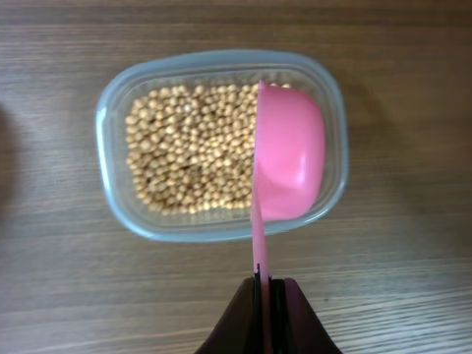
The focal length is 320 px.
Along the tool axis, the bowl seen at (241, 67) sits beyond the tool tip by 148 millimeters.
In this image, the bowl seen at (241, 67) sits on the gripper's left.
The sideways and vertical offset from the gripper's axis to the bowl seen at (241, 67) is 20 millimeters left and 50 millimeters up.
